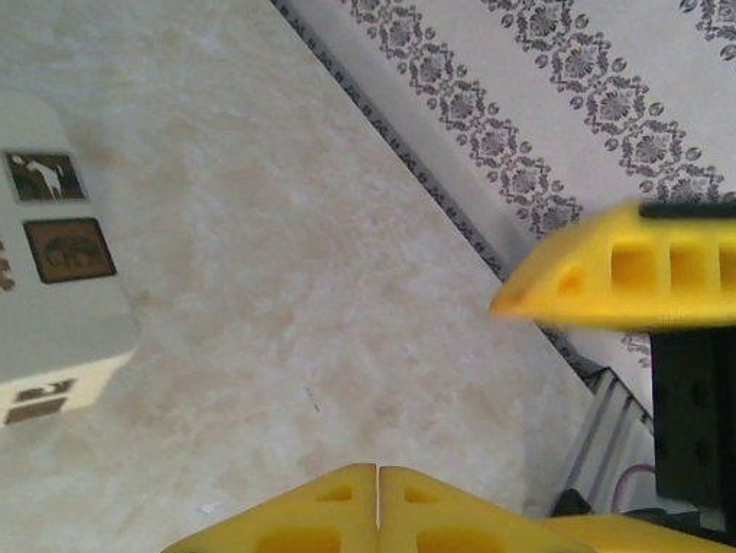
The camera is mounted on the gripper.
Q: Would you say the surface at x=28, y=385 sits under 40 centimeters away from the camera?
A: Yes.
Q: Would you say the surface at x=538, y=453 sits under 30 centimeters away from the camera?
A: No.
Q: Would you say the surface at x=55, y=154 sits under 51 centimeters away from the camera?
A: Yes.
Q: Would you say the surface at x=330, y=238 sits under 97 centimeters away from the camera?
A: Yes.
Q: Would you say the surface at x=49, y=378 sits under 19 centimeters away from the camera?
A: No.
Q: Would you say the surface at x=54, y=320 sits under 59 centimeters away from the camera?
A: Yes.
